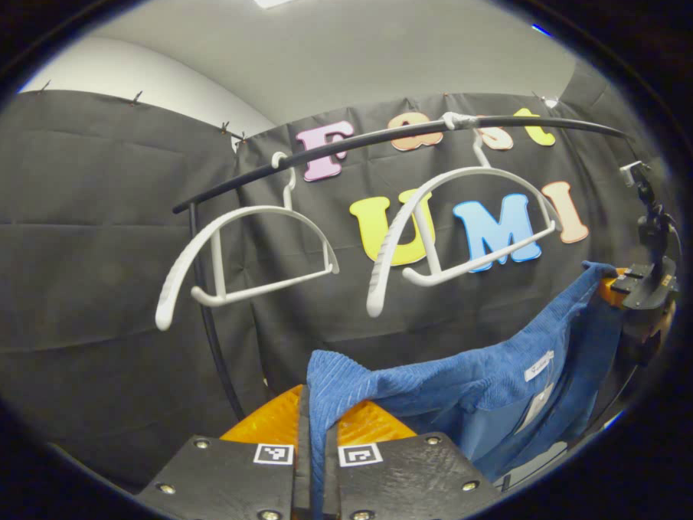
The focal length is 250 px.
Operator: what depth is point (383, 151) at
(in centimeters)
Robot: I'd say 98.8 cm.
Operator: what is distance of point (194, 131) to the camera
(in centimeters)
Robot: Somewhere near 93.3 cm.
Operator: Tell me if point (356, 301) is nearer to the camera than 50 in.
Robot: yes
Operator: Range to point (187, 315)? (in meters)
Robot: It's roughly 0.759 m from the lens.
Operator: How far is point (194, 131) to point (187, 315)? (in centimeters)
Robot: Best guess: 104.7 cm.
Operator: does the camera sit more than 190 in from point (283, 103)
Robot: no
